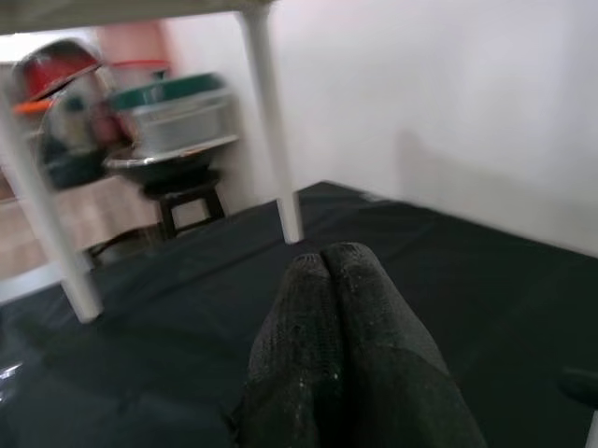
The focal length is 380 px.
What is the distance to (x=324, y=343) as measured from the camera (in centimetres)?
6.4

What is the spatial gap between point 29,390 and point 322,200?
0.64 metres

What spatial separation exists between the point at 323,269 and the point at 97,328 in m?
0.58

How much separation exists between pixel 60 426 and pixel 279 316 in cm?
44.9

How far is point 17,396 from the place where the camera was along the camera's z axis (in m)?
0.45

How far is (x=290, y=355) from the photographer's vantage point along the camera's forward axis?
6.3 centimetres

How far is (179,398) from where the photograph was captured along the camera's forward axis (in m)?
0.40

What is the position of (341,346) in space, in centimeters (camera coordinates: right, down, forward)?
(0.6, 2.1, 6.5)

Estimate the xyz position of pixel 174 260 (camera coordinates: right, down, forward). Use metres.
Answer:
(-0.257, 0.072, 0.755)

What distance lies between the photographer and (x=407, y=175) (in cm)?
81.6

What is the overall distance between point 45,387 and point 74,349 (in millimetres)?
65

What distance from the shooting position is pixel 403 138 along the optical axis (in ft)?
2.60

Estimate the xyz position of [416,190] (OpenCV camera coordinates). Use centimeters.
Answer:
(23.7, -7.1, 81.4)

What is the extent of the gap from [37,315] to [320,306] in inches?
27.89

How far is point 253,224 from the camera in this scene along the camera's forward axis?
2.756 feet

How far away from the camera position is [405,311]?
0.07 metres

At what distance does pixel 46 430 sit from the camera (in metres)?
0.39

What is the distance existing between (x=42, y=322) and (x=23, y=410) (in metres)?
0.20
